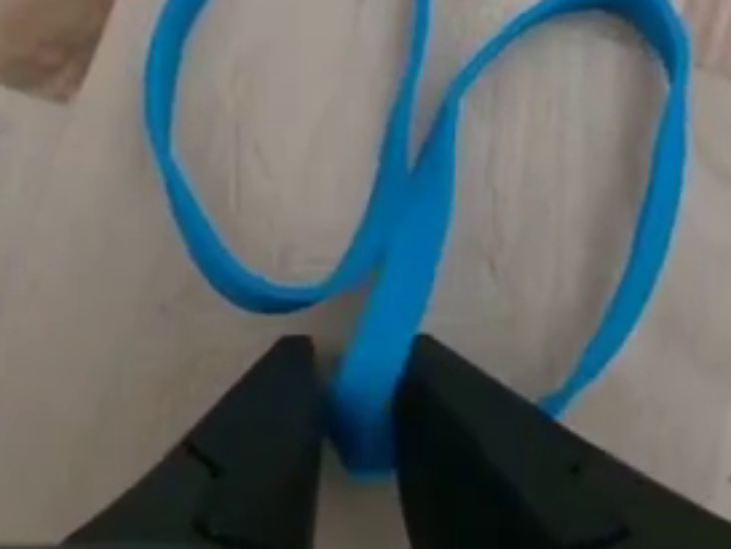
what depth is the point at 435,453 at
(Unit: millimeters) About 87 mm
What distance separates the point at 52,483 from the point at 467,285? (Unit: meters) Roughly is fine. About 0.06 m
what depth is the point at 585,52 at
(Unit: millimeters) About 115 mm
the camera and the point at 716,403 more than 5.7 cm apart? Yes
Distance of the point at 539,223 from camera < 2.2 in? No
